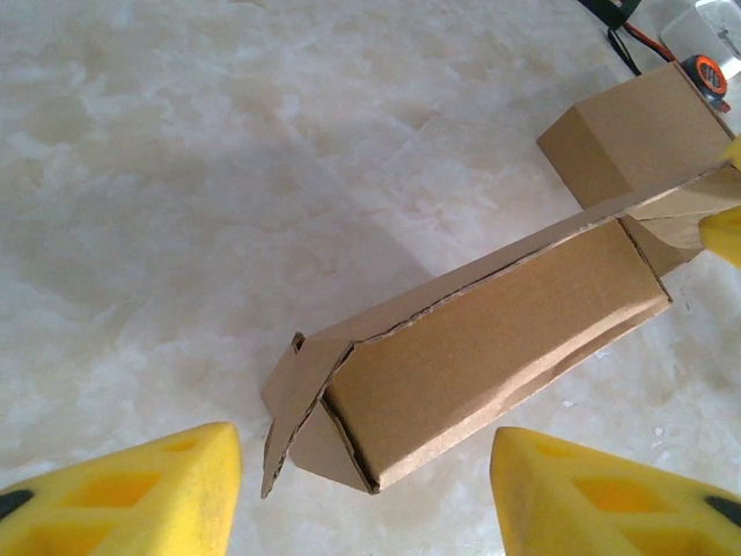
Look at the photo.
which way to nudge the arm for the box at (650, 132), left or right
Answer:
It's right for the box at (650, 132).
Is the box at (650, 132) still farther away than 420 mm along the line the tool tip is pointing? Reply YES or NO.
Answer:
NO
